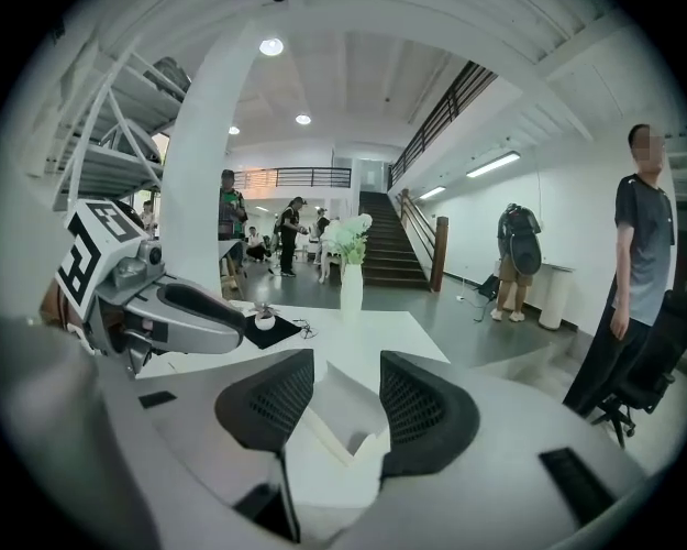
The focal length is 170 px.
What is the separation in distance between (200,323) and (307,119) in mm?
6717

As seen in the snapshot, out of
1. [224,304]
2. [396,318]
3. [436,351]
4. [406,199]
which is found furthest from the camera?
[406,199]

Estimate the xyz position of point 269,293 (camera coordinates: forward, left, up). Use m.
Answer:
(2.324, 1.079, -0.267)

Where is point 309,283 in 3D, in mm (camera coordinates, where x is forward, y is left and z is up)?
(2906, 602, -146)

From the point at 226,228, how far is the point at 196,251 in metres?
0.962

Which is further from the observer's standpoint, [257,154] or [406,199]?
[257,154]

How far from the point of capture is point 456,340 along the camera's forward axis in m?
1.286

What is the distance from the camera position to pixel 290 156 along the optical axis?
5138 millimetres

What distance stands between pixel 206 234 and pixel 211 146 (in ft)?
1.614

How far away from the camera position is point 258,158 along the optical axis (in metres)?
5.065

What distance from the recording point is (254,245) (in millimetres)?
4477

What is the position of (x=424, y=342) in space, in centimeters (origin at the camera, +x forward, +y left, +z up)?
(46.0, -24.9, -20.8)

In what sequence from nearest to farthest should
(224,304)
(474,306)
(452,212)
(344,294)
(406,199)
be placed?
(224,304)
(344,294)
(474,306)
(452,212)
(406,199)

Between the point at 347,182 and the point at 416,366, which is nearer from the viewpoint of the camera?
the point at 416,366

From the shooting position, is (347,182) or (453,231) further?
(347,182)

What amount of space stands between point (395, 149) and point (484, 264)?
4740 millimetres

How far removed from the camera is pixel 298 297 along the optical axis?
2.250 m

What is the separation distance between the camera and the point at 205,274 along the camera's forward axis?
0.771 m

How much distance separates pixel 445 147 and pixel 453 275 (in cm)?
281.9

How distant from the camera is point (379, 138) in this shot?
4.504 metres

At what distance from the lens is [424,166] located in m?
2.951

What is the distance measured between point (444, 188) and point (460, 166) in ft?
2.562

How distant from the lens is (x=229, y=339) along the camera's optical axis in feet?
0.413
